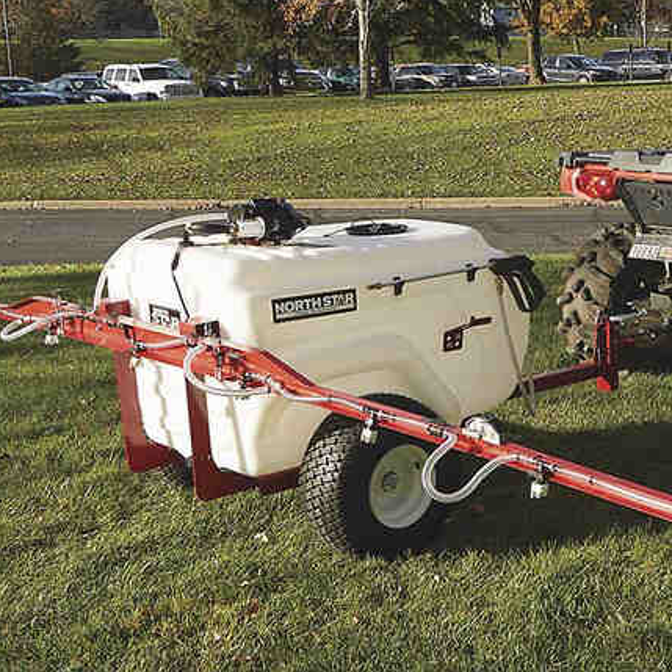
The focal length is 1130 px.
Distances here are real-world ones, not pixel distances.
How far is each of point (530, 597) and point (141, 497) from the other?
190cm

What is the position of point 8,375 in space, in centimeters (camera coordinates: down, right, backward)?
(24, -201, -699)

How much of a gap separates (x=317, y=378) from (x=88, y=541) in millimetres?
1209

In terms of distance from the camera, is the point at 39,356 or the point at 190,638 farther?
the point at 39,356

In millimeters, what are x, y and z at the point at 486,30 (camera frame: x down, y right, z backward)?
(-11184, 5508, -41079)

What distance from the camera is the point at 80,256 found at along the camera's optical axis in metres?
12.7

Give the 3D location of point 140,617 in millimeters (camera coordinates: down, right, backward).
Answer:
(1004, -697, -4051)

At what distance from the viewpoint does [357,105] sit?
2765 centimetres

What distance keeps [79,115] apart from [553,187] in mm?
14452

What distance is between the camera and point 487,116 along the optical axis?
78.6 feet

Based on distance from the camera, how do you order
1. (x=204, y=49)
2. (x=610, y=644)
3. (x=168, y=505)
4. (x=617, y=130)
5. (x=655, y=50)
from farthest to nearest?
(x=655, y=50) → (x=204, y=49) → (x=617, y=130) → (x=168, y=505) → (x=610, y=644)

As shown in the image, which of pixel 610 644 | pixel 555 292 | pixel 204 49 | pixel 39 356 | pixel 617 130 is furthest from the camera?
pixel 204 49

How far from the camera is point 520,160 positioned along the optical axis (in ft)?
64.1

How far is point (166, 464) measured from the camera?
5172mm

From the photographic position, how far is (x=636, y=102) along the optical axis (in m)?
25.0

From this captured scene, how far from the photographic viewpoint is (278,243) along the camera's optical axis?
4.61 meters

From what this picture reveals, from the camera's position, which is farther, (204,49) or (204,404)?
(204,49)

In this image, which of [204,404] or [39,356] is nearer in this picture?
[204,404]

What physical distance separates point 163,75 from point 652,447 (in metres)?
47.9

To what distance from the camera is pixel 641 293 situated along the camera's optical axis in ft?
22.7

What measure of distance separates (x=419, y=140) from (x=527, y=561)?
17.8 meters

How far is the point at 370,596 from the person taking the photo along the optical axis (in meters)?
4.14

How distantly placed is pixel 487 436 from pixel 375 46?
130 ft
